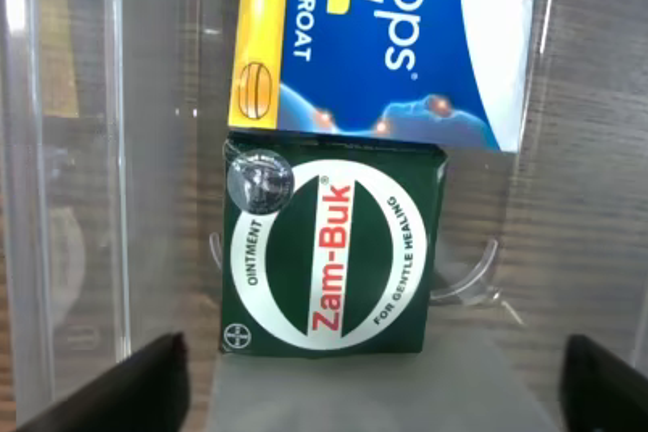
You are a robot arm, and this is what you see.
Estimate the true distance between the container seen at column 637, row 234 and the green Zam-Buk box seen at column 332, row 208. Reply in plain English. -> Going straight from the container seen at column 637, row 234 to the green Zam-Buk box seen at column 332, row 208 covers 129 mm.
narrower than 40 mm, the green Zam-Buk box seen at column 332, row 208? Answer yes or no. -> No.
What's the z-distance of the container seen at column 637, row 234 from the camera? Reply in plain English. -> The distance from the camera to the container seen at column 637, row 234 is 203 mm.
